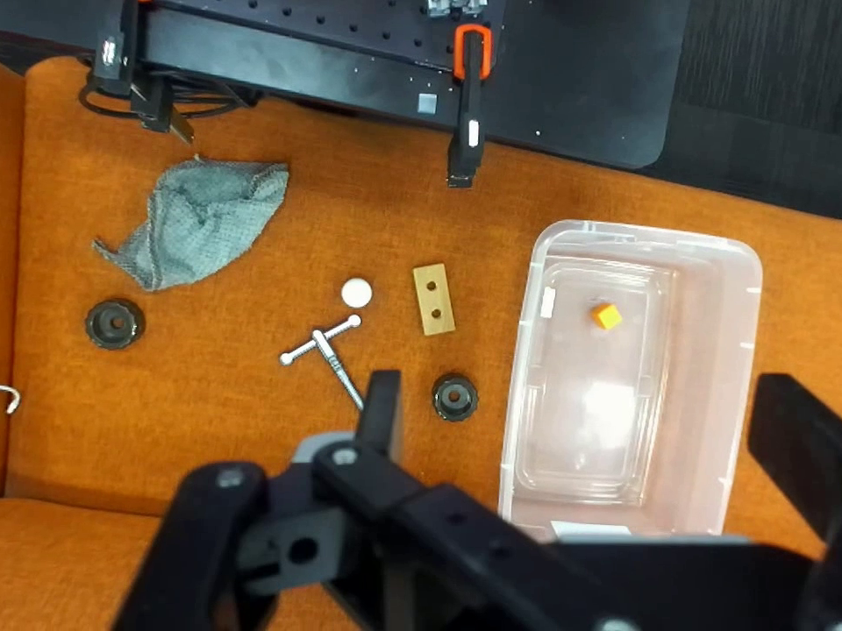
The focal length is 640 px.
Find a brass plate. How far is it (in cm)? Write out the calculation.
Pixel: (434, 301)
Edges: (427, 266), (439, 334)
Apparent span = √((439 − 427)² + (334 − 266)²) = 69 px
Actual span ≈ 8.8 cm
Distance = focal length × actual span / apparent span = 640 × 8.8 / 69 = 81.6 cm
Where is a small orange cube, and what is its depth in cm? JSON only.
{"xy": [605, 316], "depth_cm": 82.3}
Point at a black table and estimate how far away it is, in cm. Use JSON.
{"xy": [391, 82], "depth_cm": 50.4}
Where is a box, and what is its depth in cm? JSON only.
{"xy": [601, 398], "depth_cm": 87.0}
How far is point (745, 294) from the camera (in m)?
0.745
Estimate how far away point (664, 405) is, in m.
0.871
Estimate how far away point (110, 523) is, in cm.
78.2
